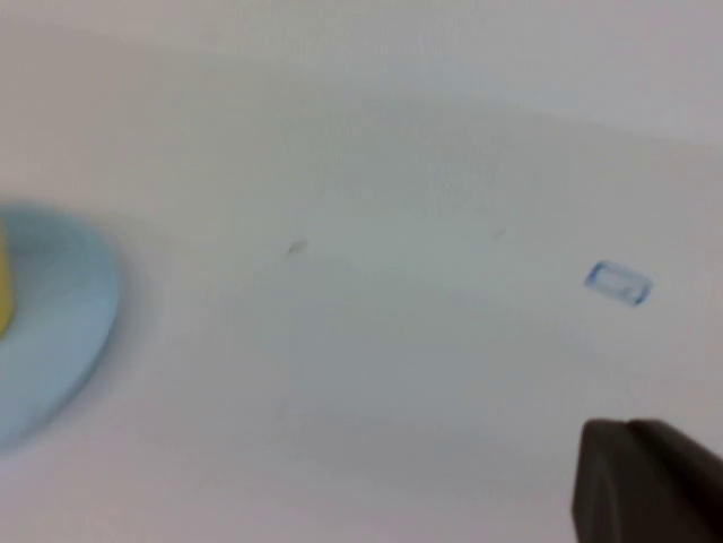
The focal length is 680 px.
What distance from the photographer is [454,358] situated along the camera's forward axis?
16.36 inches

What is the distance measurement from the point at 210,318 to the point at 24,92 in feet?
0.888

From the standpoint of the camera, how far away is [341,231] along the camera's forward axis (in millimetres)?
477

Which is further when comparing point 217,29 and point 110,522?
point 217,29

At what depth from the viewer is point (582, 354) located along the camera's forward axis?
1.384 ft

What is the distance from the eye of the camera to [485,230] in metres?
0.485

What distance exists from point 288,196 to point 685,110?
326mm

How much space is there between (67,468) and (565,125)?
447mm

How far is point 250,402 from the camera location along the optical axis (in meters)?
0.391

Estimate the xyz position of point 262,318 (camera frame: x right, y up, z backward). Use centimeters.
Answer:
(-5.6, -2.5, -42.7)

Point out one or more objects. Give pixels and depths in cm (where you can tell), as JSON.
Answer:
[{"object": "cup", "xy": [6, 296]}, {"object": "plate", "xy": [57, 318], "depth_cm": 41.6}]

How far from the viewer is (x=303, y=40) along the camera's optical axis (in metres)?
0.601

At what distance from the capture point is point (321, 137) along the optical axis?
1.770 feet

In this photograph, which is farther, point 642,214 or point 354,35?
point 354,35

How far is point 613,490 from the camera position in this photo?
0.093 meters

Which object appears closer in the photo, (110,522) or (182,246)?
(110,522)

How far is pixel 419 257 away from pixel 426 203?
0.054 m

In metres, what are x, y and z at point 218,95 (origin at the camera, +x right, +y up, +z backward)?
(-0.110, 0.151, -0.562)
